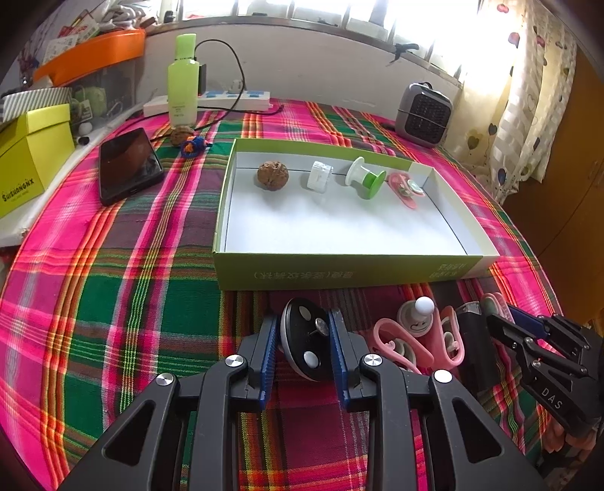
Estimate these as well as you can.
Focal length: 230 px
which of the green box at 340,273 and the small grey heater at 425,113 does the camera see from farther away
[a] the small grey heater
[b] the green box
a
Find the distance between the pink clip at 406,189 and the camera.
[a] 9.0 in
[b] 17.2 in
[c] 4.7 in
a
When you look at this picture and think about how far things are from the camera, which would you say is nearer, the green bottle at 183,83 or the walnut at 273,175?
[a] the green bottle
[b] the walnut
b
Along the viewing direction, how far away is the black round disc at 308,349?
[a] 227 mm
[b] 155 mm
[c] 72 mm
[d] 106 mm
d
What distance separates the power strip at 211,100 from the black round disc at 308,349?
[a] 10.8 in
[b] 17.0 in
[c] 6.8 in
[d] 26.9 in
b
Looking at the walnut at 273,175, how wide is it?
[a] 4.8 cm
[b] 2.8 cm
b
